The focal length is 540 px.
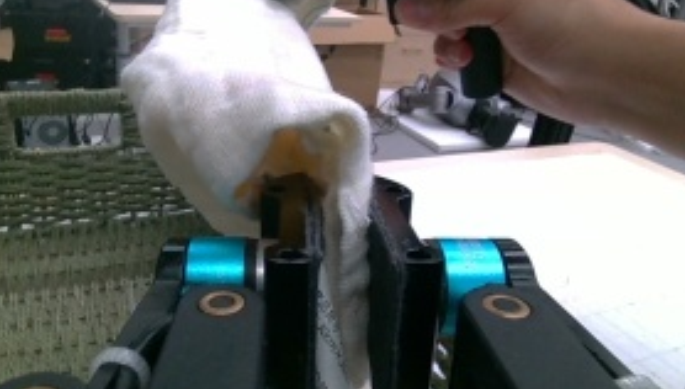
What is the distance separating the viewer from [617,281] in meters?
0.494

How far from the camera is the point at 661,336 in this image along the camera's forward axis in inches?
16.96

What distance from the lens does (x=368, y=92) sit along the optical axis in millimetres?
2832

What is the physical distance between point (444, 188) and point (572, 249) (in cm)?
14.7

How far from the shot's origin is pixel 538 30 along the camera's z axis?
10.61 inches

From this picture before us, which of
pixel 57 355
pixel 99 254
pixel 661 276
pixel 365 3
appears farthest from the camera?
pixel 365 3

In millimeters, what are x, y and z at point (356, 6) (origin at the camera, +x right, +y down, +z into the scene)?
(65, -1014, 2903)

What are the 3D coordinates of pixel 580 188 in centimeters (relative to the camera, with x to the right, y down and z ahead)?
(28.1, -0.7, 67.7)

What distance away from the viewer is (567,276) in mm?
487

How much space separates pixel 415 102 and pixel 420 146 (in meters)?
0.423

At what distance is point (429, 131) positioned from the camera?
2.718 m

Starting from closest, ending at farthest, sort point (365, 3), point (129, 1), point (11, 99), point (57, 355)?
point (57, 355)
point (11, 99)
point (129, 1)
point (365, 3)

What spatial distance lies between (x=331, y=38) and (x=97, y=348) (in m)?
2.339

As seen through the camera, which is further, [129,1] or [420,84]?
[420,84]

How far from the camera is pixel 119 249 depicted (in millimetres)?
410

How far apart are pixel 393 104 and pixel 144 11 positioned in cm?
176.5

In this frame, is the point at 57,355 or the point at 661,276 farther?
the point at 661,276

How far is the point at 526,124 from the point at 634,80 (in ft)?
8.590

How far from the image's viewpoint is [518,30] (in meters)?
0.275

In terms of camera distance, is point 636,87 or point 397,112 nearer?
point 636,87

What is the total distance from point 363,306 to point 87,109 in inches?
14.39

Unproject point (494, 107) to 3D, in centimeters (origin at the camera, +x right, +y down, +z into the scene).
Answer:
(72.4, -42.5, 270.0)

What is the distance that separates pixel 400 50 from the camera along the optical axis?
314.9 centimetres
